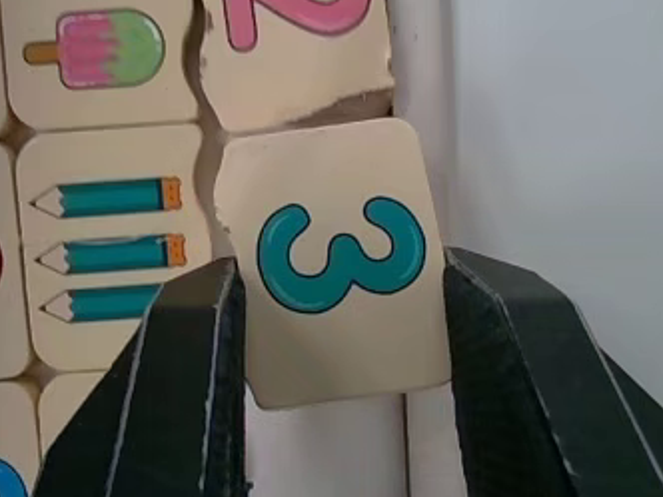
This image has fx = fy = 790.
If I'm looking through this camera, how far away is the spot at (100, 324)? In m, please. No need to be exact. 0.11 meters
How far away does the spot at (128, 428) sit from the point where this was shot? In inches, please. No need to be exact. 3 inches
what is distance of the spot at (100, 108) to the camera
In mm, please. 109 millimeters
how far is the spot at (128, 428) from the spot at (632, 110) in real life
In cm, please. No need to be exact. 9 centimeters
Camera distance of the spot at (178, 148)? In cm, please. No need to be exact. 11 centimeters
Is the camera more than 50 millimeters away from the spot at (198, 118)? yes
